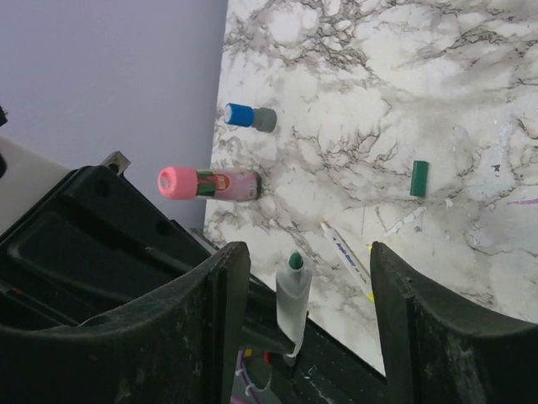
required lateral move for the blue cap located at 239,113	left
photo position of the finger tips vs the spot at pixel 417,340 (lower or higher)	higher
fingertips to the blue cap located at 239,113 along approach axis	304mm
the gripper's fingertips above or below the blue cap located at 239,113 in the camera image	below
